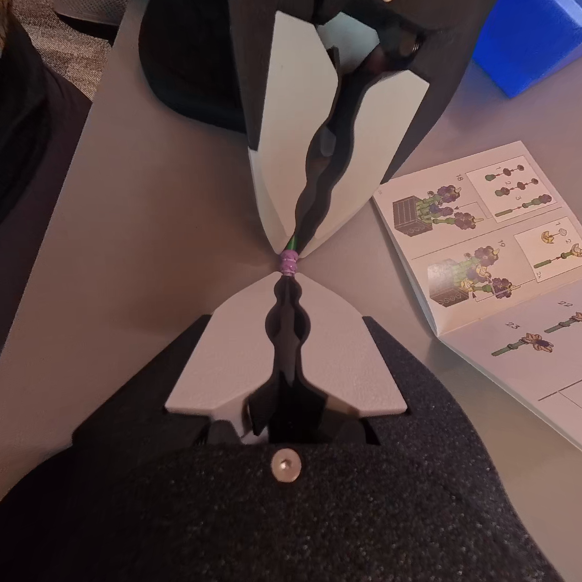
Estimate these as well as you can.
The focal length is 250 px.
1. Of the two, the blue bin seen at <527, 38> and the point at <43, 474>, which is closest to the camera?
That would be the point at <43, 474>.
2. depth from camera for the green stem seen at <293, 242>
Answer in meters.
Roughly 0.140 m.
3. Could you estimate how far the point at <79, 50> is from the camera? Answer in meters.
The depth is 0.974 m.
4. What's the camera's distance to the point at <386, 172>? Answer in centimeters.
About 11.9 cm from the camera.
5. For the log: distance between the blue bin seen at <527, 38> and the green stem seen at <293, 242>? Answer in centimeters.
18.8 cm or so.
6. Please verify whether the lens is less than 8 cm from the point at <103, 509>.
yes
